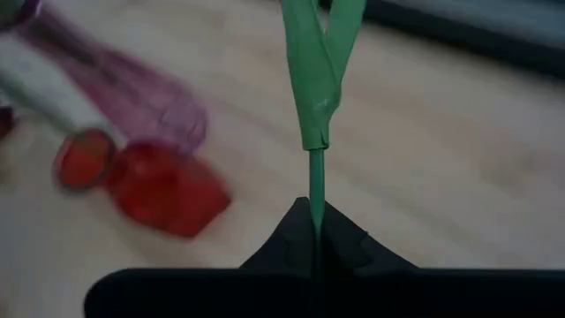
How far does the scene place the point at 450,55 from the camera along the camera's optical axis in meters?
0.227

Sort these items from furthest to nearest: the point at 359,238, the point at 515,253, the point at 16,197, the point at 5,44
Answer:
the point at 5,44
the point at 16,197
the point at 515,253
the point at 359,238

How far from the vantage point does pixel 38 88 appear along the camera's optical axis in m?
0.332

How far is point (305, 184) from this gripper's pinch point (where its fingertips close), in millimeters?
113

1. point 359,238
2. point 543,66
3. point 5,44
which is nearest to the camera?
point 359,238

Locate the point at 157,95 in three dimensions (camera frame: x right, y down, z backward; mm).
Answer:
(-127, -64, -284)

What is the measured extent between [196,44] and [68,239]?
8.72 inches

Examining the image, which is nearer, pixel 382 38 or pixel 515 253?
pixel 515 253

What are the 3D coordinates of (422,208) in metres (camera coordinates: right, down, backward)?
(0.095, 0.034, -0.197)

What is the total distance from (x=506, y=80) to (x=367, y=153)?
115 millimetres

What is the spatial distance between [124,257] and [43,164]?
0.149 m

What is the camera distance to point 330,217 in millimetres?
85

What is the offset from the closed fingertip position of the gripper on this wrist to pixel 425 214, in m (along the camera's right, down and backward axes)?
(0.086, 0.019, -0.087)

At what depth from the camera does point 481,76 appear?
216 mm

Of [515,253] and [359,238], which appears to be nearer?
[359,238]

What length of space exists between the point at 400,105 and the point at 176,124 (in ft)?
0.648

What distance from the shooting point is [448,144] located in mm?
207

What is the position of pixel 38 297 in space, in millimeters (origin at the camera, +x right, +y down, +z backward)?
(-213, 118, -245)

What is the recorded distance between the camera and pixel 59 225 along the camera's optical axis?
0.263 metres

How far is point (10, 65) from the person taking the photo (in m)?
0.358

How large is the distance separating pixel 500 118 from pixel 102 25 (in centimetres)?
42.0

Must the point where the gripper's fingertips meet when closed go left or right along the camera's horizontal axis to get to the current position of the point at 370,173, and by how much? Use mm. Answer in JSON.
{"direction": "right", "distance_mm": 53}

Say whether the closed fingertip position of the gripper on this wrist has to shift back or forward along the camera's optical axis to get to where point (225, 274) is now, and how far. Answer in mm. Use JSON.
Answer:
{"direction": "back", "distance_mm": 75}

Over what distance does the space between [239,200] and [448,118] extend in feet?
0.561

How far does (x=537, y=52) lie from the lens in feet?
0.651

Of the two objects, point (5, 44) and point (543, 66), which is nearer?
point (543, 66)

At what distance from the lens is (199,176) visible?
0.224 meters
